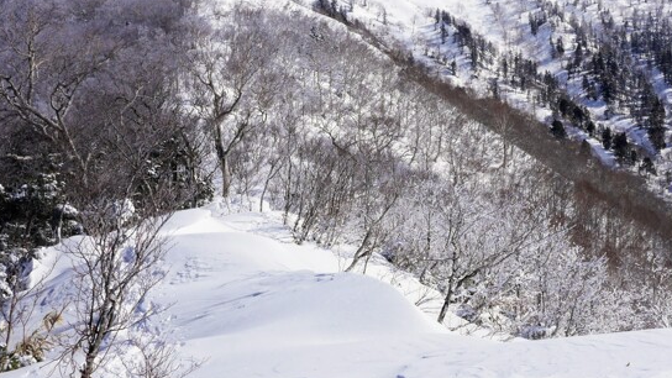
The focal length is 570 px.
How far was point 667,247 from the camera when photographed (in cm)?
4938

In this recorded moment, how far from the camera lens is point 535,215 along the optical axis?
34.1 m

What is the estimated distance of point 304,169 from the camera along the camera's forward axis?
3327 cm

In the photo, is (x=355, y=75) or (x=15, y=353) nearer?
(x=15, y=353)

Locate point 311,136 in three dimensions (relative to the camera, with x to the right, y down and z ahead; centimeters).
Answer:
(-165, -406, 4397)

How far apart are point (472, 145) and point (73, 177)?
4041 cm

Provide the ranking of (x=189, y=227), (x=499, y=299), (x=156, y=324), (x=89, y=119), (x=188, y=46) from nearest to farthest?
(x=156, y=324)
(x=189, y=227)
(x=499, y=299)
(x=89, y=119)
(x=188, y=46)

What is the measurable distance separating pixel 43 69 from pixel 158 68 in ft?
29.5

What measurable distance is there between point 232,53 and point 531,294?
2348 centimetres

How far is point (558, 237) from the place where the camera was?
27817 mm

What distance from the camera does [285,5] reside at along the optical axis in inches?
3174

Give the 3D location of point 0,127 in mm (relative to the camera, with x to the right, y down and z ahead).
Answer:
(-20421, -3846, 37993)

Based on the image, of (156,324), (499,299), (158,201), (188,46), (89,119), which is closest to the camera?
(158,201)

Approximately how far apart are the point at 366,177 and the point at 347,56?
3831 cm

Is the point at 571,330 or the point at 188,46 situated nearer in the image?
the point at 571,330

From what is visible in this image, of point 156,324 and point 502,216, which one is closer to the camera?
point 156,324

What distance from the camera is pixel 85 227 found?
7995 mm

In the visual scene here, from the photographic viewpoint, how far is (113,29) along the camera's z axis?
58506 millimetres

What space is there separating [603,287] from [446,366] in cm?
2629

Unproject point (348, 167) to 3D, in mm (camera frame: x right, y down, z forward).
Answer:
(876, -1255, 32490)

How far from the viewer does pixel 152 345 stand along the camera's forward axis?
12339 millimetres

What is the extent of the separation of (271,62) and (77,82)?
27.4 meters

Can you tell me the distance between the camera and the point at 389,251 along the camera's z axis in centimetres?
2951
